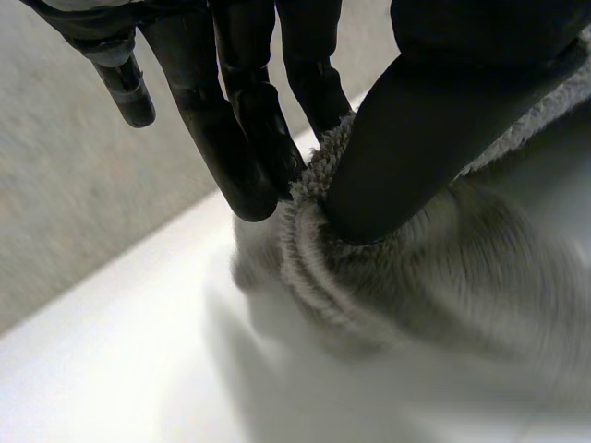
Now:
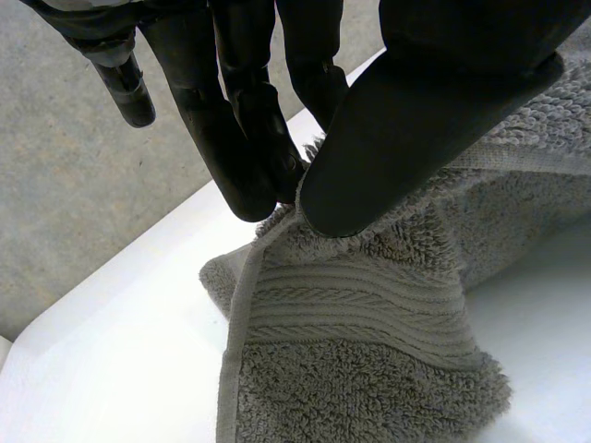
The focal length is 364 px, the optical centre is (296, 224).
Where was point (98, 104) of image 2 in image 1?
[46, 122]
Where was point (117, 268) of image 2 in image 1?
[50, 318]
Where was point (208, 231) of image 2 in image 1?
[162, 278]
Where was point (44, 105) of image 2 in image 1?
out of view
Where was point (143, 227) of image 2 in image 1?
[92, 268]
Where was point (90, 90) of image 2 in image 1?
[38, 105]
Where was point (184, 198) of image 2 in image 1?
[144, 236]
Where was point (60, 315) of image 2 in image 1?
out of view
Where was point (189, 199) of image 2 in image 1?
[150, 238]
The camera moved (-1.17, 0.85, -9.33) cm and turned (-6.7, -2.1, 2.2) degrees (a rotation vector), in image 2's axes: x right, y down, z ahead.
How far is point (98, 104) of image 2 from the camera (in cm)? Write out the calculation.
In image 1: (46, 122)
Lens distortion: small
Without the rotation = (46, 122) rotated by (6.7, 2.1, -2.2) degrees = (51, 87)
Disparity in x = 51 - 98 = -47 px
Pixels from centre = 51 - 296 = -245 px
Depth = (focal length * move right - pixels from centre * move ahead) / disparity = (364 * (-1.17) - (-245) * (-9.33)) / (-47) = (-425.88 - 2285.85) / (-47) = -2711.73 / (-47) = 57.7 cm
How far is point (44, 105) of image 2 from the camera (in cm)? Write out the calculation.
In image 1: out of view, so can't triangulate
Estimated depth ~ 54.4 cm
